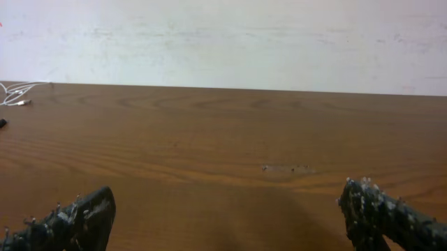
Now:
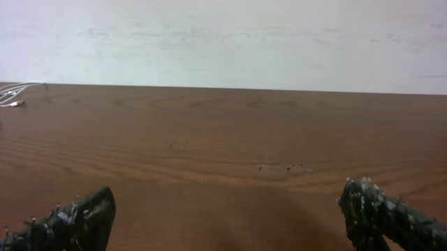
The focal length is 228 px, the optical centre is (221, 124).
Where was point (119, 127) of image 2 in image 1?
[123, 127]
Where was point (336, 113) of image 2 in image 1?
[341, 114]
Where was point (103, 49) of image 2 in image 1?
[107, 49]
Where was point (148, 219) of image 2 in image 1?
[152, 218]
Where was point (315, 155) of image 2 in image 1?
[319, 156]
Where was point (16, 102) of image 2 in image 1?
[23, 101]
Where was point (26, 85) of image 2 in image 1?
[33, 84]
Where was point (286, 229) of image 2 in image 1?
[289, 230]
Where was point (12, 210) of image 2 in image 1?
[19, 207]
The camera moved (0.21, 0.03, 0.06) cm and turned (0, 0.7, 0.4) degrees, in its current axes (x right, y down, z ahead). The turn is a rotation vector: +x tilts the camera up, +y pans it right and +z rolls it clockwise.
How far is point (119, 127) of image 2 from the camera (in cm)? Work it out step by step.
In image 1: (123, 127)
Lens distortion: small
Corrected for the turn = (123, 127) rotated by (0, -0.7, -0.4) degrees = (120, 128)
Shift in x = 120 − 119 = 1 px, too small to triangulate
Estimated depth ≈ 45.7 cm
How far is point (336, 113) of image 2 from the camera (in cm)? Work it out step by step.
In image 1: (341, 114)
Lens distortion: small
Corrected for the turn = (341, 114) rotated by (0, -0.7, -0.4) degrees = (337, 113)
Shift in x = 337 − 336 = 1 px, too small to triangulate
Estimated depth ≈ 49.3 cm
